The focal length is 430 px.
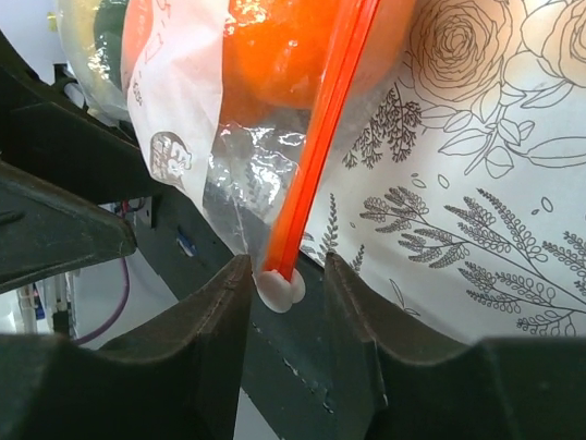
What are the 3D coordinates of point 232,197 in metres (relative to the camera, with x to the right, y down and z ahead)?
(-0.019, -0.007, 0.137)

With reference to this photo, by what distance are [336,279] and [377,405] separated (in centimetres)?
6.0

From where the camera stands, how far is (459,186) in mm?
144

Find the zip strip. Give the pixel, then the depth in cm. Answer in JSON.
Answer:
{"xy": [338, 97], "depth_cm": 11.3}

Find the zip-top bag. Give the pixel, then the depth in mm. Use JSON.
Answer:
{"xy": [233, 168], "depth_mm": 133}

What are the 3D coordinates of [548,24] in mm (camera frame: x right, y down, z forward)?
(71, -54, 116)

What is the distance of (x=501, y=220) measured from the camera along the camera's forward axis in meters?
0.13

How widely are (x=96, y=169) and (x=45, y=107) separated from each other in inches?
1.32

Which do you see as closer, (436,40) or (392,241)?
(436,40)

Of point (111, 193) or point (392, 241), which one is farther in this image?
point (111, 193)

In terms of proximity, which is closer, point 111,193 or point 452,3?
point 452,3

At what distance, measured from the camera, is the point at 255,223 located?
0.14 m

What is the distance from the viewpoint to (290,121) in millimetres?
126

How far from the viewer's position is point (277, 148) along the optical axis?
0.427 ft

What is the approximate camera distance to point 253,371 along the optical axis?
27.6 centimetres

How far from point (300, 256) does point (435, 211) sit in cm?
8.7

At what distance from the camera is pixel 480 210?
139mm

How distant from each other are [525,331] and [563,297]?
0.055ft

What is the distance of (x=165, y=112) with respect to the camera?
0.442ft
